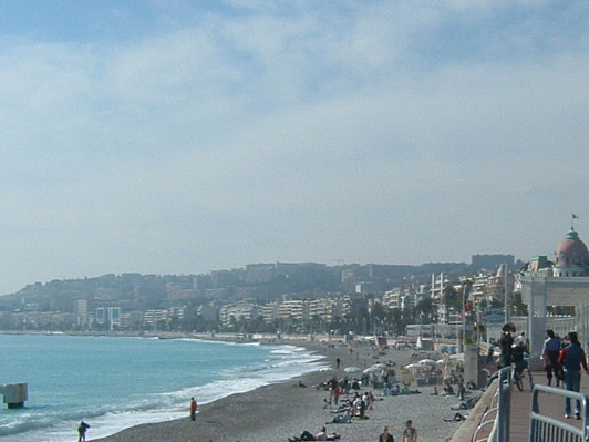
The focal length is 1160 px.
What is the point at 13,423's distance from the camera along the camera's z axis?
6422 cm

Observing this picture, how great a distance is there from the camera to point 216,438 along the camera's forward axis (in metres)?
48.7

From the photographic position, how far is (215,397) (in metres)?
79.5

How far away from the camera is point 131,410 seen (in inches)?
2797

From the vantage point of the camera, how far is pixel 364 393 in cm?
6749

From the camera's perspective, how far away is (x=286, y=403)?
229 feet

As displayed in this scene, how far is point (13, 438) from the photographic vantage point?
183ft

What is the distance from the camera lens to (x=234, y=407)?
6660cm
